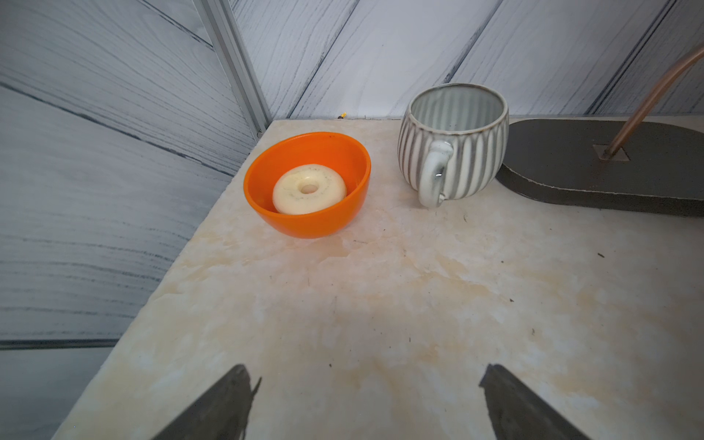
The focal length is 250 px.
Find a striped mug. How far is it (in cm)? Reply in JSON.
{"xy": [453, 140], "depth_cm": 19.2}
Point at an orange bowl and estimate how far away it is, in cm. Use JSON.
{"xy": [312, 225], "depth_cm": 19.8}
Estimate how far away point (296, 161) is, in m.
0.248
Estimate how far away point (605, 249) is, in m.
0.204
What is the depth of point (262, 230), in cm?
25.5
